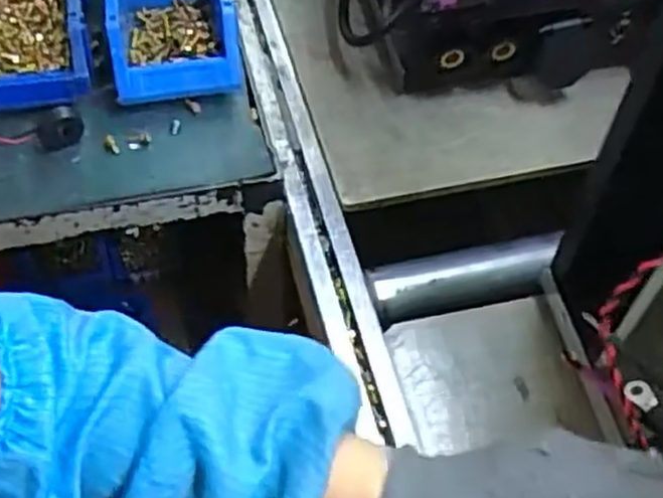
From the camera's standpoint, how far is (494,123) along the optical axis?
711 millimetres

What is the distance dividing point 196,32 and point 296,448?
0.445 metres

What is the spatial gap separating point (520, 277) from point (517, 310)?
0.042 meters

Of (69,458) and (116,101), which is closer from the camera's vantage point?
(69,458)

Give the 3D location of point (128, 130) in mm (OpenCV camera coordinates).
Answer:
(-175, -102, 646)

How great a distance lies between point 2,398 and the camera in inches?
12.88

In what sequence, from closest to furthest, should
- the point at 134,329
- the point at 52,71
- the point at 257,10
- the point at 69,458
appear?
the point at 69,458
the point at 134,329
the point at 52,71
the point at 257,10

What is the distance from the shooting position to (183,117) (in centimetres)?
66.2

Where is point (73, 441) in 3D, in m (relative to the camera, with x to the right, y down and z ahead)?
(-0.123, 0.092, 0.361)

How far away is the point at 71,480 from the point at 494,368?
0.326 m

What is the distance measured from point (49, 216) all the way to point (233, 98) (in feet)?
0.619

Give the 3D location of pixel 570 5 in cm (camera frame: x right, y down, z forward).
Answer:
(19.2, -19.8, 64.1)

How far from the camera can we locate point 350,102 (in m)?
0.706

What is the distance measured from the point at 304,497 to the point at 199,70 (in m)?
0.418

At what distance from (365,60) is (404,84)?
0.043 metres

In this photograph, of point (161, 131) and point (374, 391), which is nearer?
point (374, 391)

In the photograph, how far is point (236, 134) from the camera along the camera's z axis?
25.79 inches

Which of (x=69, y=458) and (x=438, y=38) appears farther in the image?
(x=438, y=38)

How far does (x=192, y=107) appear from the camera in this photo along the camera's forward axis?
2.190ft

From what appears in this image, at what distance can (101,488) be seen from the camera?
37.9cm

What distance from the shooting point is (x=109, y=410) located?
0.364m

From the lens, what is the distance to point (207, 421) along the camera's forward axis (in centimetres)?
35.3

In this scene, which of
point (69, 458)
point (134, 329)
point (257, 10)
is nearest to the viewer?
point (69, 458)
